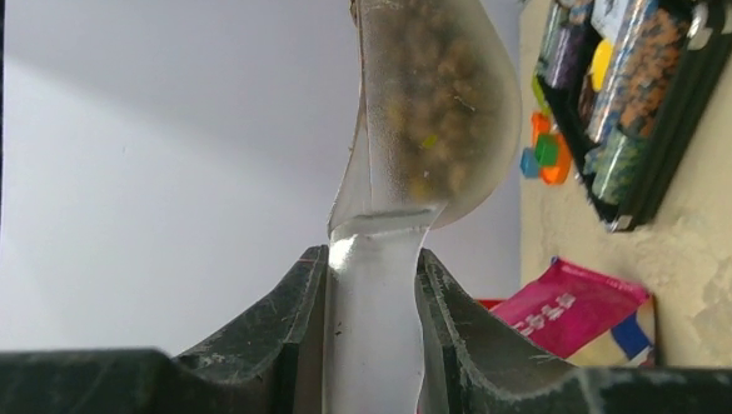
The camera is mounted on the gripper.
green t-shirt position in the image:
no green t-shirt in this image
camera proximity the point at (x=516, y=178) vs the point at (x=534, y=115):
the point at (x=534, y=115)
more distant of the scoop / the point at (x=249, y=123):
the point at (x=249, y=123)
